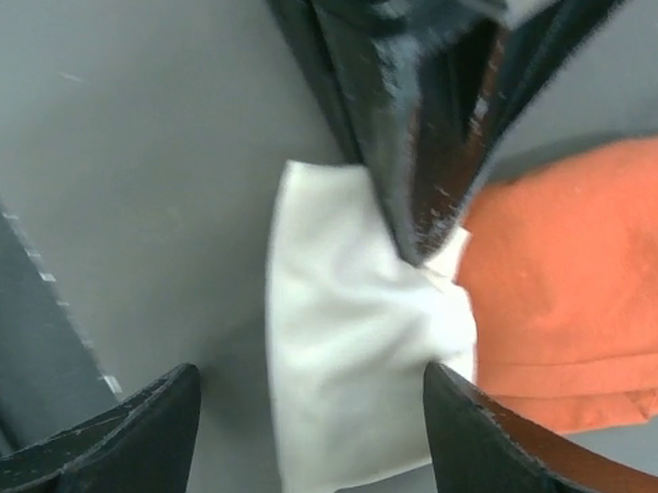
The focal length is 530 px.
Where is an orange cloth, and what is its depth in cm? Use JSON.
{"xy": [611, 272], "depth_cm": 16.0}
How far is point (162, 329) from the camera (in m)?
0.151
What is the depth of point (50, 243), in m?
0.144
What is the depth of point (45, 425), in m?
0.150
